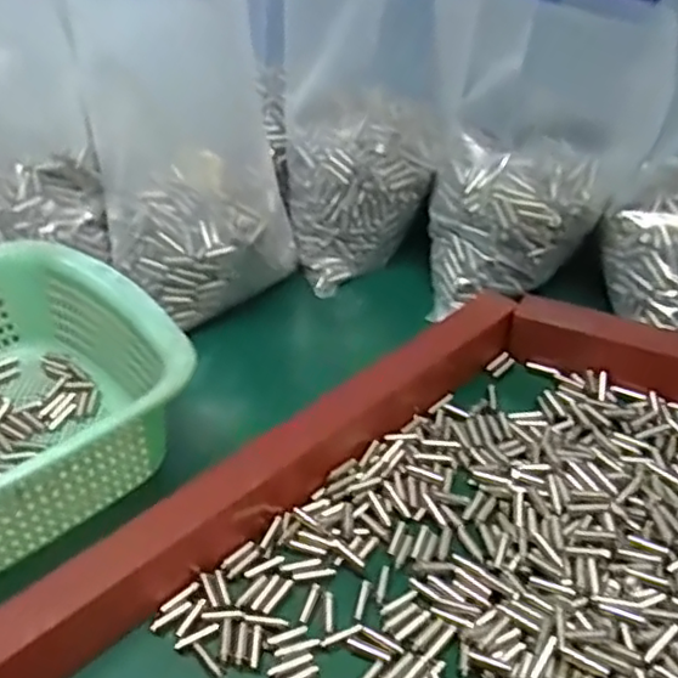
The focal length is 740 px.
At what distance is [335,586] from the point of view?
1.177ft

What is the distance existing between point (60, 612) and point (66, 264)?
0.235 meters

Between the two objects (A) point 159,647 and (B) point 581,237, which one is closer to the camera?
(A) point 159,647

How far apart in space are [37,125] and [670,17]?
403mm

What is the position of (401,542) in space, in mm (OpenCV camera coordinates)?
(32, 104, 376)

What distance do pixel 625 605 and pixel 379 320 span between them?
0.329 metres

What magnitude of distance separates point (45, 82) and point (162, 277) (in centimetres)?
15.0

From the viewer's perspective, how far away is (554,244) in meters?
0.506

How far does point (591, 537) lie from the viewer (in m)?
0.363

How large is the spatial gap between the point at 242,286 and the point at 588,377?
0.790 feet

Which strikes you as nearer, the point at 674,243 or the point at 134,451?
the point at 134,451

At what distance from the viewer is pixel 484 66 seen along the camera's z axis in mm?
476

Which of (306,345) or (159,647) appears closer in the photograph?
(159,647)

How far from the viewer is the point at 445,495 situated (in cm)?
39.8

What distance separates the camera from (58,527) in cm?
36.8

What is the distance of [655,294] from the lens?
1.551ft

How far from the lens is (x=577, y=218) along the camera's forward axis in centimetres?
49.1

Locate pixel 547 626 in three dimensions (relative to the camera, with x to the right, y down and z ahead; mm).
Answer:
(93, 128, 323)

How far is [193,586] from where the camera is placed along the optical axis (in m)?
0.360

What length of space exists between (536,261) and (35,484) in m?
0.347

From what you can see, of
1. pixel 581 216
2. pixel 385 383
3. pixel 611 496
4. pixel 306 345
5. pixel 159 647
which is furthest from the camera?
pixel 306 345

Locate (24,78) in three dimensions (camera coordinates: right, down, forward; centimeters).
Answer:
(-20.5, -17.0, 49.5)

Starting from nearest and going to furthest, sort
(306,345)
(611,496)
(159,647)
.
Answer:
(159,647) → (611,496) → (306,345)
